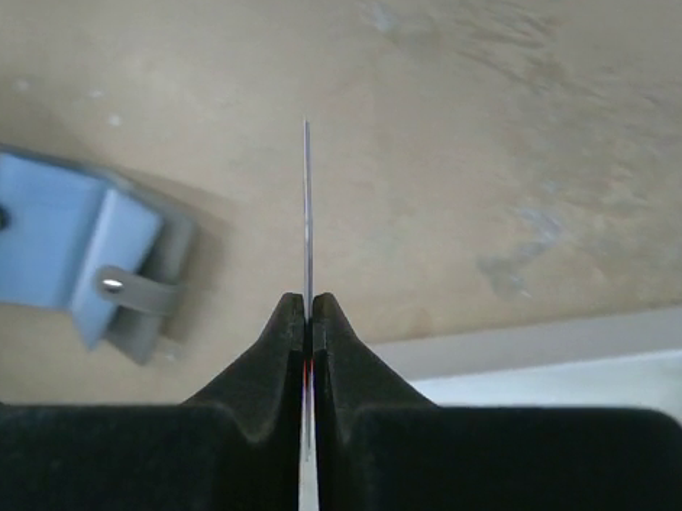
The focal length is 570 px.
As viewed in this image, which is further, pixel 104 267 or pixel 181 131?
pixel 181 131

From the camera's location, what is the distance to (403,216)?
0.358m

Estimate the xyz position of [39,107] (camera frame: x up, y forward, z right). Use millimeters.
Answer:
(101, 373, -205)

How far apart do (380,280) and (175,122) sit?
0.550ft

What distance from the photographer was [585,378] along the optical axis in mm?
357

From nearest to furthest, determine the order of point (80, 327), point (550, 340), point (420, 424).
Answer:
point (420, 424), point (550, 340), point (80, 327)

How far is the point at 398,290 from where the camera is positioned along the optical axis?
0.365 m

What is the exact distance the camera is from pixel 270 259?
372 millimetres

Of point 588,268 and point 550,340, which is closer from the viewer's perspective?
point 550,340

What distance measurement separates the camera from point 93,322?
1.181 feet

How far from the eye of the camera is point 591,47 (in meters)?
0.330

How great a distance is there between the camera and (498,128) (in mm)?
343

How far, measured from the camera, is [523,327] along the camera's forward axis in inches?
14.01

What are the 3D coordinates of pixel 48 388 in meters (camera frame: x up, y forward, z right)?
(-0.098, 0.407, -0.215)

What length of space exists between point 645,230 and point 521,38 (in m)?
0.135

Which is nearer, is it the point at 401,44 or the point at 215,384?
the point at 215,384

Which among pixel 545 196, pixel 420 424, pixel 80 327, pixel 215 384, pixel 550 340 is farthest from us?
pixel 80 327

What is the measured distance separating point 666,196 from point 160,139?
0.314m

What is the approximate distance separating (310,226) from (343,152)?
0.051 meters

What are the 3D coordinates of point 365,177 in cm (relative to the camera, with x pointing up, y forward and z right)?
(4.9, 35.7, 1.5)

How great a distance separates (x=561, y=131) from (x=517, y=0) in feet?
0.262

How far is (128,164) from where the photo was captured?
37.3cm

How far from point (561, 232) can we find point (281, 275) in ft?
0.575
